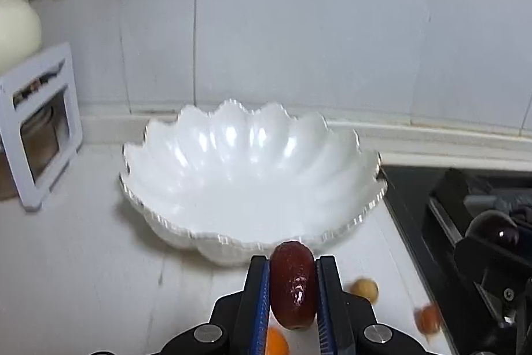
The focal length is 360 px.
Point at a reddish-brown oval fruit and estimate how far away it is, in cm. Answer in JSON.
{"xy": [294, 284], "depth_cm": 11.1}
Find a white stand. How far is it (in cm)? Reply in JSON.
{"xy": [52, 62], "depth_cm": 36.7}
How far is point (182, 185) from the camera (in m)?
0.41
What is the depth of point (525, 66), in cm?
51.7
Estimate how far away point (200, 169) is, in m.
0.44
